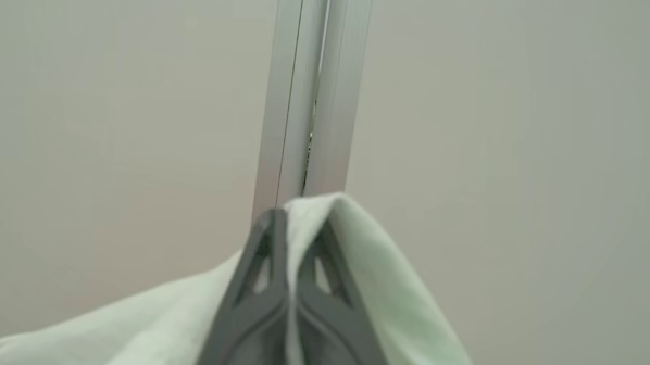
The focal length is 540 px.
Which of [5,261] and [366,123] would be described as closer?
[366,123]

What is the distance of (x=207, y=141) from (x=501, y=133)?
0.234m

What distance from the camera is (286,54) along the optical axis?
431 millimetres

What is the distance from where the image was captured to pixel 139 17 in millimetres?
454

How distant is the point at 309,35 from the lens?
427 millimetres

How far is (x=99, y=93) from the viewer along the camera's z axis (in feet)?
1.506

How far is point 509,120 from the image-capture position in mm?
406

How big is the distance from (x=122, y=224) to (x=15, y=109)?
149 mm

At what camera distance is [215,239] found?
1.447ft

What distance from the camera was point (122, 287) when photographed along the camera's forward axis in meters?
0.452

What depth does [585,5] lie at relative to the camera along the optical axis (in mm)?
397

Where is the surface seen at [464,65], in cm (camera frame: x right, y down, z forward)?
(10.5, -8.9, 41.1)

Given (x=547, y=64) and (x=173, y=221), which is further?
(x=173, y=221)

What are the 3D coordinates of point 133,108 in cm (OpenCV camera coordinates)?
(-16.6, -6.5, 45.5)

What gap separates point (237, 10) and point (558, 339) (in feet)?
1.175

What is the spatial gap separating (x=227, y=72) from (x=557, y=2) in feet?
0.847

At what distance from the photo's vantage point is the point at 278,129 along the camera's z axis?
432 mm

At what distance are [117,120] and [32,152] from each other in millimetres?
90

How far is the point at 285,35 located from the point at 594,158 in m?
0.252

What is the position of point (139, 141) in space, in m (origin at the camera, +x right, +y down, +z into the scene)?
(-0.160, -0.036, 0.453)

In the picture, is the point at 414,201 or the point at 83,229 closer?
the point at 414,201
